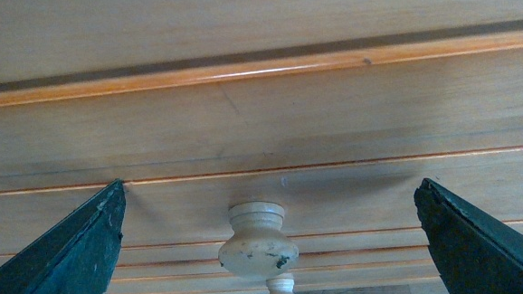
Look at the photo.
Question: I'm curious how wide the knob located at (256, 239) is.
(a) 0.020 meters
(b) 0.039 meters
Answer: (a) 0.020 meters

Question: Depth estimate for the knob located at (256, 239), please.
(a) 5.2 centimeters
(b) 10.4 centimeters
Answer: (b) 10.4 centimeters

